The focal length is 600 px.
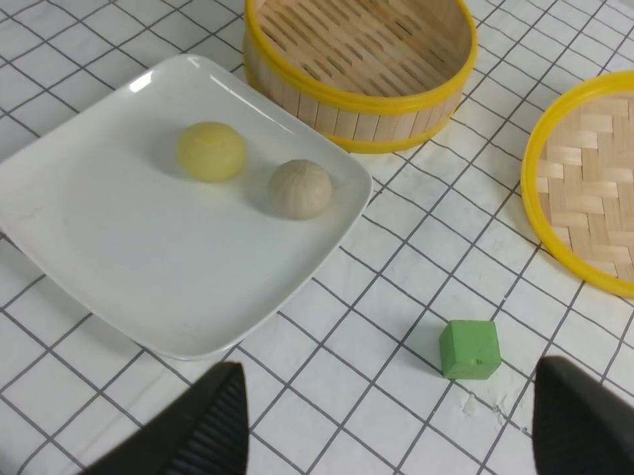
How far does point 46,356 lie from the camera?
418mm

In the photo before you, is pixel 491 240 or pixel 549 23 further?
pixel 549 23

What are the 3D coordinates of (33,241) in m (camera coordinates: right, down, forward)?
(-0.206, 0.003, 0.452)

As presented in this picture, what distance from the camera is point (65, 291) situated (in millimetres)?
445

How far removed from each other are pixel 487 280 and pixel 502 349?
6.2 cm

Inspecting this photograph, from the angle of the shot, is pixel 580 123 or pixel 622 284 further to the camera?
pixel 580 123

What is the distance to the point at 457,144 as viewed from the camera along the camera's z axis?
0.57 metres

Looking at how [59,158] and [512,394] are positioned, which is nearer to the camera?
[512,394]

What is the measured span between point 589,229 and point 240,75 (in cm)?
35.6

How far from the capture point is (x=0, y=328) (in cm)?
42.5

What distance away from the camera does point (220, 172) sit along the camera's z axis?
0.49 metres

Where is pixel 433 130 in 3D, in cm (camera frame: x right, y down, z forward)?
(11.1, -10.2, 56.5)

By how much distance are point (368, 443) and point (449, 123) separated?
0.33 meters

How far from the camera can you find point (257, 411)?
411 millimetres

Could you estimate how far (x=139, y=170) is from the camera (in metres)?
0.51

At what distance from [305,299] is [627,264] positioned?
28.4 centimetres

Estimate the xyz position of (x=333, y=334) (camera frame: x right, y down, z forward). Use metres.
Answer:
(0.013, 0.073, 0.448)

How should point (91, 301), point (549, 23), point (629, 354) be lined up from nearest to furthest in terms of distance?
1. point (91, 301)
2. point (629, 354)
3. point (549, 23)

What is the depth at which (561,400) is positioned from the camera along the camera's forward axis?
3.74 inches

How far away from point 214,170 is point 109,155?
0.306ft

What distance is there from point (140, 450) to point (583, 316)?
1.546 ft

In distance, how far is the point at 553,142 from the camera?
542 mm

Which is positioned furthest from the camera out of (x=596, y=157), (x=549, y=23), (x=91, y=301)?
(x=549, y=23)
